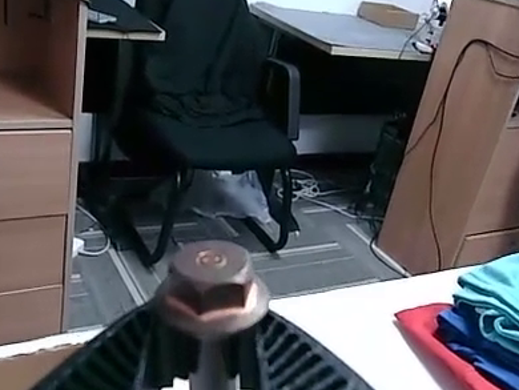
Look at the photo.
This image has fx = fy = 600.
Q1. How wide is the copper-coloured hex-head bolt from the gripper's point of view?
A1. 2.1 cm

